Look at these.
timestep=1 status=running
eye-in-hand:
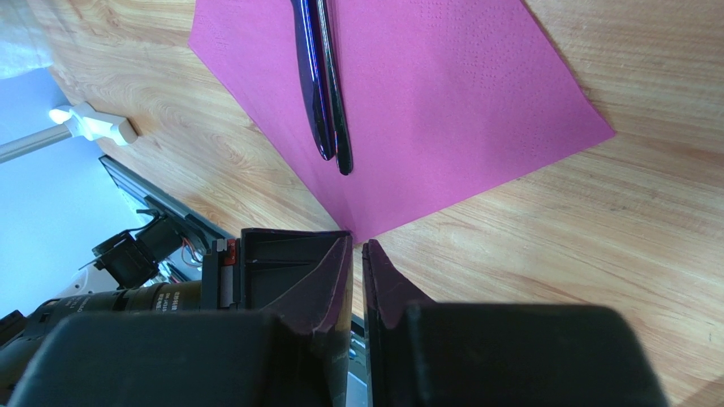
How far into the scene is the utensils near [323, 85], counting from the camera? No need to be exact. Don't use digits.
Twenty centimetres
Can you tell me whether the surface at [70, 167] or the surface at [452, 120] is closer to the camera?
The surface at [452, 120]
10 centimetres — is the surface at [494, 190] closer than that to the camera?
No
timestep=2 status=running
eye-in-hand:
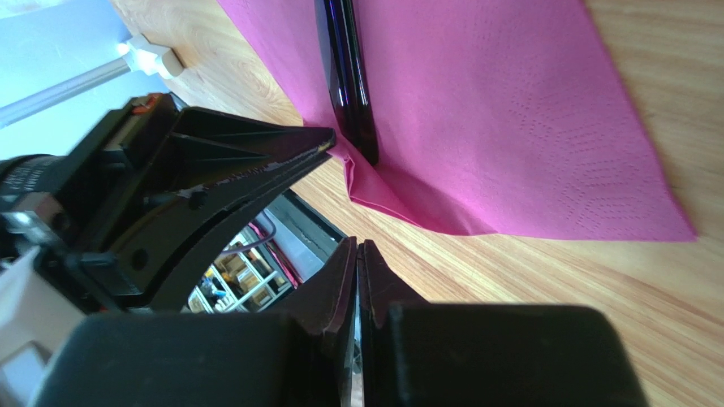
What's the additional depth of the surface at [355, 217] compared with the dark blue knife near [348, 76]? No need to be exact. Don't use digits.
Fifteen centimetres
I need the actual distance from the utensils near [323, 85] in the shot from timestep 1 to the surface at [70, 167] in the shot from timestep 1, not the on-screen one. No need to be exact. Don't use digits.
Eighty-one centimetres
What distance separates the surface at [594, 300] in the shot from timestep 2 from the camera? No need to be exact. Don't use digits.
Fifteen centimetres
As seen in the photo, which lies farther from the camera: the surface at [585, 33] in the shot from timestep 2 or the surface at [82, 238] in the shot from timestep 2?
The surface at [82, 238] in the shot from timestep 2
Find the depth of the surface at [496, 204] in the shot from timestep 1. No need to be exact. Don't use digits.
Eighteen centimetres
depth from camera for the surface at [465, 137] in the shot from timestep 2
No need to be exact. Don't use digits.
Fourteen centimetres
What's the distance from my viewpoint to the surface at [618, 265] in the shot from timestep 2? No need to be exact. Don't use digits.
Thirteen centimetres
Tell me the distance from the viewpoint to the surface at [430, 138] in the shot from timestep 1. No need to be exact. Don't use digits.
Eighteen centimetres
